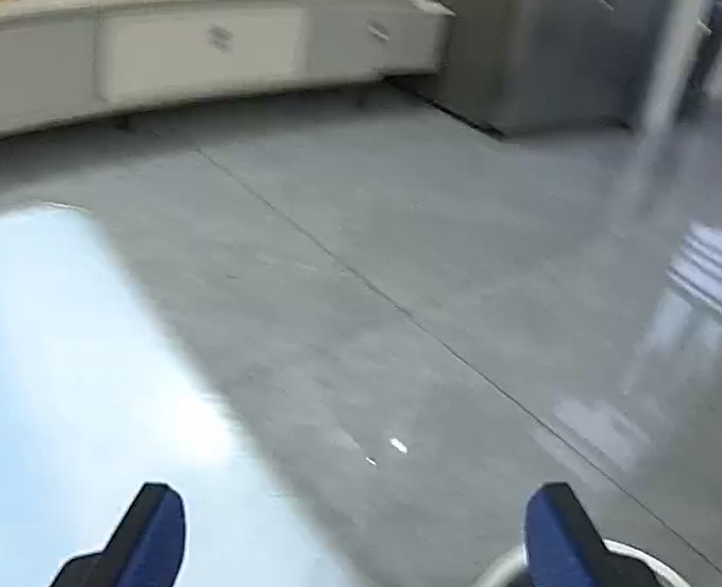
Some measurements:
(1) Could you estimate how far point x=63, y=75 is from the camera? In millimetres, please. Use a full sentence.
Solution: From the lens, point x=63, y=75 is about 1385 millimetres away.
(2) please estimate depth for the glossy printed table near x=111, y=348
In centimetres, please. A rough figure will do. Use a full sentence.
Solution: The z-distance from the camera to the glossy printed table near x=111, y=348 is 35 centimetres.
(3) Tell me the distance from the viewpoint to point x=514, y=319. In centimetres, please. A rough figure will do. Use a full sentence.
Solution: The distance from the camera to point x=514, y=319 is 130 centimetres.
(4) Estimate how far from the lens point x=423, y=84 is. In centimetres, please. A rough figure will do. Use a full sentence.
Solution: Looking through the camera, point x=423, y=84 is about 230 centimetres away.
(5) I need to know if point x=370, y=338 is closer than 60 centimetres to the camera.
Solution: no
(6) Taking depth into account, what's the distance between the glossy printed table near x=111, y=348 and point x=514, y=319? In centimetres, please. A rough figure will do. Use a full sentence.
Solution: The distance of the glossy printed table near x=111, y=348 from point x=514, y=319 is about 105 centimetres.
